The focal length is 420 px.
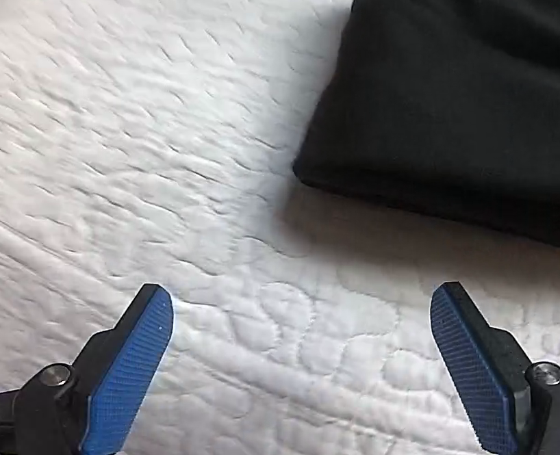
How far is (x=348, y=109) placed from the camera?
0.16 m

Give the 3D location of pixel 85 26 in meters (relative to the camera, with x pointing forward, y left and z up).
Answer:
(0.231, 0.129, 0.126)

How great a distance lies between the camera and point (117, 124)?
20.0 centimetres

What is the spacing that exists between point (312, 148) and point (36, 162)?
0.15 meters

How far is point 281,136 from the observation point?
193 mm

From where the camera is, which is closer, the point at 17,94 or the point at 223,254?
the point at 223,254

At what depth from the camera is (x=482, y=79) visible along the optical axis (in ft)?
0.49

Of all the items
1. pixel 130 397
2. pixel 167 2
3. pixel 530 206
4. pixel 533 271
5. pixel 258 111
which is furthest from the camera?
pixel 167 2

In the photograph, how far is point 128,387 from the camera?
8.5 cm

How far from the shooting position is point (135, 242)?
0.587ft

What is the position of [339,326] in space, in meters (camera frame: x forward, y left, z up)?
(0.163, -0.023, -0.040)

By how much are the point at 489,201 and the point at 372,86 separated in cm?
6.4

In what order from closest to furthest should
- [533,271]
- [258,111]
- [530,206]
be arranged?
[530,206] → [533,271] → [258,111]

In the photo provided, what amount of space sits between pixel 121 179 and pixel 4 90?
118mm

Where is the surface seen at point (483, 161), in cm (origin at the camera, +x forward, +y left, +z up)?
(14.2, -7.5, 2.3)

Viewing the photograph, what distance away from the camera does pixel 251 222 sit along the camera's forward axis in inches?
7.02

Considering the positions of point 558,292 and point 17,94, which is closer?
point 558,292

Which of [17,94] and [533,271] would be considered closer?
[533,271]

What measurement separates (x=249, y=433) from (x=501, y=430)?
116 millimetres

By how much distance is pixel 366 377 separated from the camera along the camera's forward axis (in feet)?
0.51

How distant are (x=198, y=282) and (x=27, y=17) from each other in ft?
0.79

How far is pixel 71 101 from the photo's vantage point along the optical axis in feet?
0.69

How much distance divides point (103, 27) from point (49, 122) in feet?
0.25
